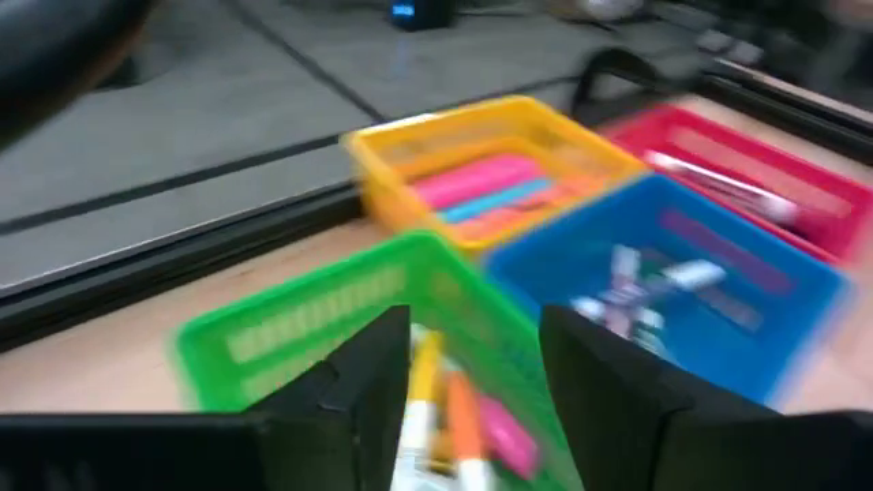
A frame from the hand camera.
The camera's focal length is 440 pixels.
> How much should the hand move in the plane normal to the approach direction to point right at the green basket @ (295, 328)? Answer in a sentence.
It's 69 mm left and 36 mm down in the gripper's frame.
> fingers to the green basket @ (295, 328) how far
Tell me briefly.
approx 99 mm
